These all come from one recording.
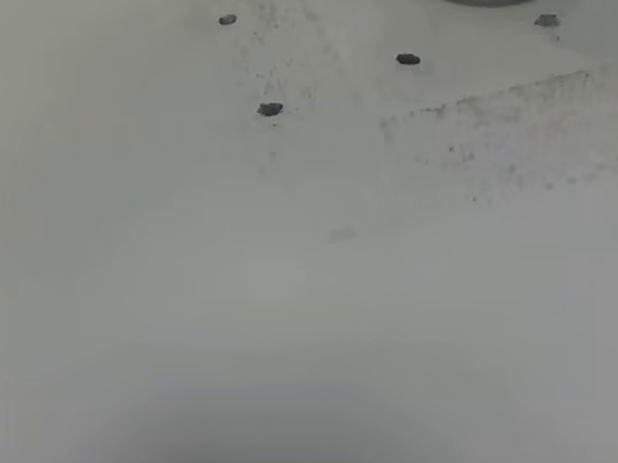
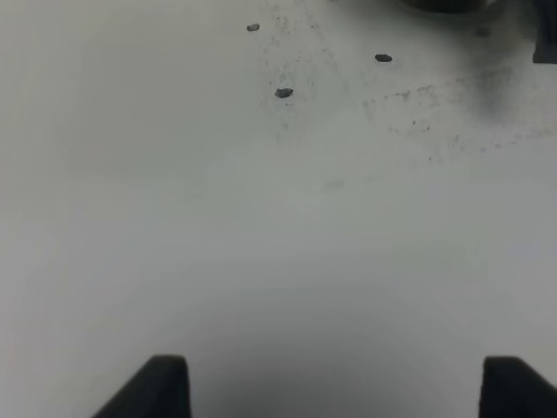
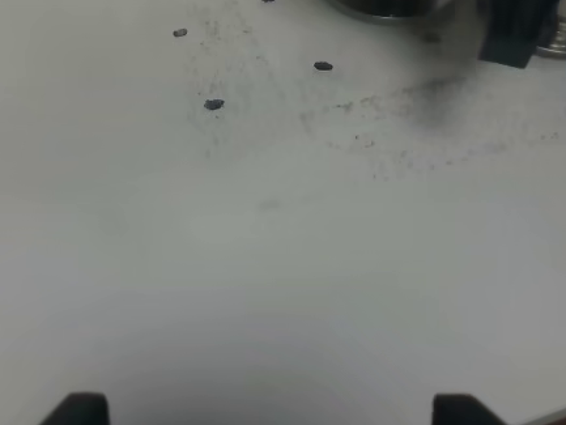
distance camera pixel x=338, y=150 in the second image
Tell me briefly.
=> I'd say 418 mm.
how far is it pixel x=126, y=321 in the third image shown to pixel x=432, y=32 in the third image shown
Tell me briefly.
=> ~250 mm
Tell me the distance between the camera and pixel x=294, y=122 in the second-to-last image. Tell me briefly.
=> 432 mm, roughly.
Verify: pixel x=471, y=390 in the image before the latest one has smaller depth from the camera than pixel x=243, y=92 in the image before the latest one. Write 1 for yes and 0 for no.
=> 1
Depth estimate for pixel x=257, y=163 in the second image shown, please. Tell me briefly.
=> I'd say 417 mm.
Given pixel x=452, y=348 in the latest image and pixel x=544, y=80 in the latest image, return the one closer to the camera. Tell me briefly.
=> Pixel x=452, y=348 in the latest image is the nearer one.
